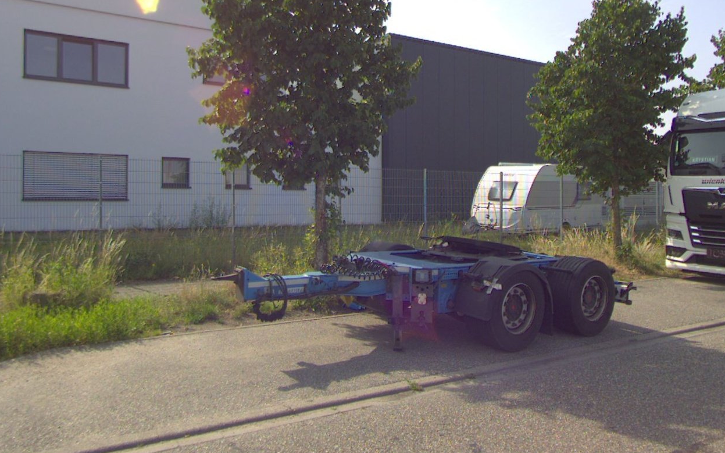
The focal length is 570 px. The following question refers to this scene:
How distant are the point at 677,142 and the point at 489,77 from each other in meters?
18.6

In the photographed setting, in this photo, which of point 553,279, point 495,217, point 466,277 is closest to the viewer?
point 466,277

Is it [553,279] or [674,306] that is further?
[674,306]

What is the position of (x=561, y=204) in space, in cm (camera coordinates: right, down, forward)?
(679, -74, 1991)

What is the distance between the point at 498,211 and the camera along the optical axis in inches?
747

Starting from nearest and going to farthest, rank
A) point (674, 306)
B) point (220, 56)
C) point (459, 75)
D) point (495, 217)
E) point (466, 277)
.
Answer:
point (466, 277) → point (220, 56) → point (674, 306) → point (495, 217) → point (459, 75)

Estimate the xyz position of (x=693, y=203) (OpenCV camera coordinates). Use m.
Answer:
(6.23, -0.42, 11.08)

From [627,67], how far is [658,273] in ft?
13.5

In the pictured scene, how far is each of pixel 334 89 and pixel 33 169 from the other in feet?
46.9

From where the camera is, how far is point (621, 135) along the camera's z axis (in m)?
12.2

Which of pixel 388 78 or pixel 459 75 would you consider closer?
pixel 388 78

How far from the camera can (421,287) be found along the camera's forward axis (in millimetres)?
6049

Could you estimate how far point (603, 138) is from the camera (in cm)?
1184

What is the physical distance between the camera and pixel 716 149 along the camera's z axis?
36.1 ft

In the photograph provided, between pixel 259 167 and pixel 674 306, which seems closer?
pixel 259 167

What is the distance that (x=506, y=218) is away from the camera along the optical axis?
1878cm

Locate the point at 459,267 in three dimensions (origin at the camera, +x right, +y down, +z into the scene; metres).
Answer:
(1.03, 0.42, 6.21)

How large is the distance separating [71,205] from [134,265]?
10398mm

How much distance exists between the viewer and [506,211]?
1879cm

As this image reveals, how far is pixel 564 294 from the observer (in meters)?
6.74

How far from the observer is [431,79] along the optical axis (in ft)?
89.0

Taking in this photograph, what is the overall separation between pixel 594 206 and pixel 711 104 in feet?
33.4

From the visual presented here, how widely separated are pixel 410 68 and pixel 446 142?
1935 centimetres
